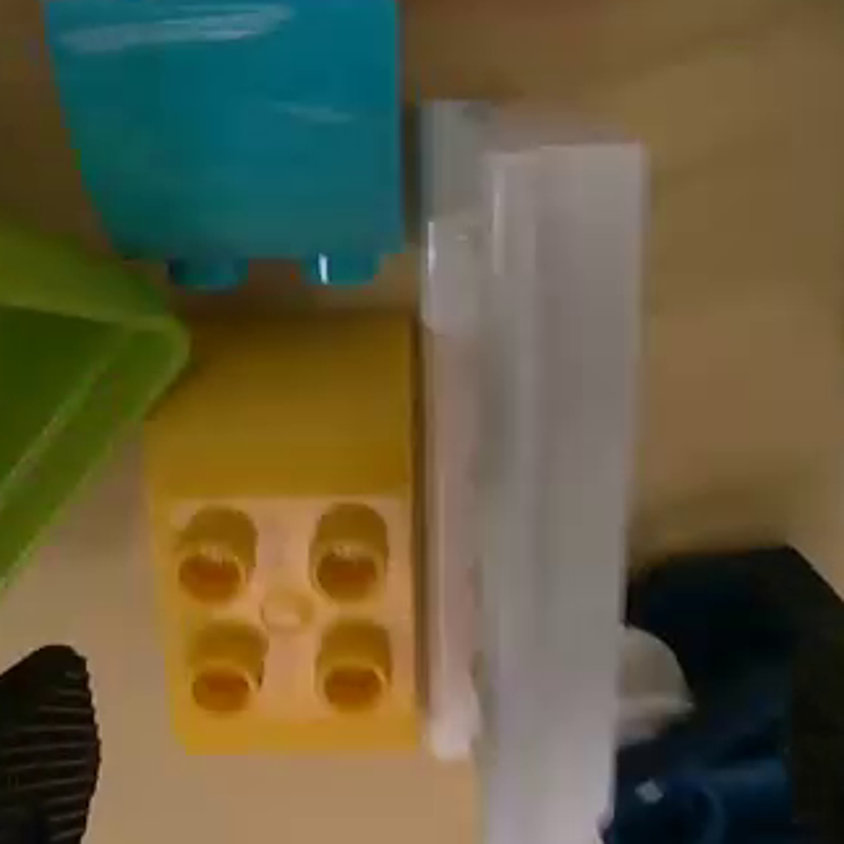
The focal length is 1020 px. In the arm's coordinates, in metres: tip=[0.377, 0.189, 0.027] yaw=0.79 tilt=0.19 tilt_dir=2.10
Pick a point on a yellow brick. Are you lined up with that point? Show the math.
Yellow brick: pixel (286, 539)
Where the gripper would land: (431, 555)
Error right in the image ≈ -0.017 m
Error up in the image ≈ 0.001 m
Image right, in the arm's axes = (cos(yaw), sin(yaw)) = (cos(0.79), sin(0.79)) = (0.704, 0.710)
Image up, in the arm's axes = (-sin(yaw), cos(yaw)) = (-0.710, 0.704)
Move = error right · image right + error up · image up = -0.017 · (0.704, 0.710) + 0.001 · (-0.710, 0.704) = (-0.013, -0.011) m
New position = tip + move = (0.377, 0.189) + (-0.013, -0.011) = (0.364, 0.178) m
Distance to move = √((-0.013)² + (-0.011)²) = 0.017 m
Lined up (within 0.02 m)? 0.017 < 0.02, so yes
